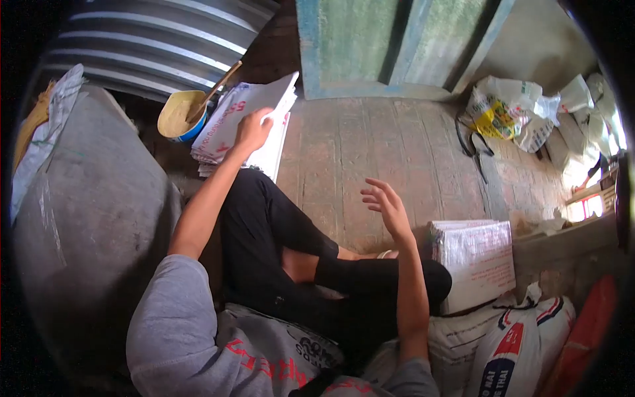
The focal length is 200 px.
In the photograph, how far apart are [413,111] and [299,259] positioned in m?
0.789

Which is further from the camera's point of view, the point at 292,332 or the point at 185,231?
the point at 292,332

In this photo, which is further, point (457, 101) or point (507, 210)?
point (457, 101)

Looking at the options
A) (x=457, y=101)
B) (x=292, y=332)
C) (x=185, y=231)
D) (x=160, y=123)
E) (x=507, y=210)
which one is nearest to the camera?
(x=185, y=231)

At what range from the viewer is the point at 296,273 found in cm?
49.5

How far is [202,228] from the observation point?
0.323 meters

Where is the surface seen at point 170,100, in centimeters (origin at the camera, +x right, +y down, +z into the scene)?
(-58.2, -39.5, 54.8)

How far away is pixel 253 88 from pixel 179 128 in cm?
32.4

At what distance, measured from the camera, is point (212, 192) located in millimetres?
349

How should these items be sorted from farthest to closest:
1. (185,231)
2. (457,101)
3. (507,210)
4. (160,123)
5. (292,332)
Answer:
1. (457,101)
2. (507,210)
3. (160,123)
4. (292,332)
5. (185,231)

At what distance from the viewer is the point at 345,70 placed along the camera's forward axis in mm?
658

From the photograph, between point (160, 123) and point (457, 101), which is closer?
point (160, 123)

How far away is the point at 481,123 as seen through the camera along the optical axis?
0.693 metres

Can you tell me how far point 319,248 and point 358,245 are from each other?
0.163 m

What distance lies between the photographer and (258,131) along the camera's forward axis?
1.404 ft

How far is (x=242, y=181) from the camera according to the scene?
17.98 inches

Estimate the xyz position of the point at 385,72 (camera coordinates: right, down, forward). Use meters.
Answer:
(0.257, -0.521, 0.663)

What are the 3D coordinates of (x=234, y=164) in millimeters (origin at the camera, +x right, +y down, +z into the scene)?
(-181, -78, 389)

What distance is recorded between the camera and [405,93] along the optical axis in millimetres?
756

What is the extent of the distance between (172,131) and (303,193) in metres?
0.563

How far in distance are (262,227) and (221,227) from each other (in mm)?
110

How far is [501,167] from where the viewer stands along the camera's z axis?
69.1 centimetres

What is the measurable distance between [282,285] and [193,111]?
27.09 inches
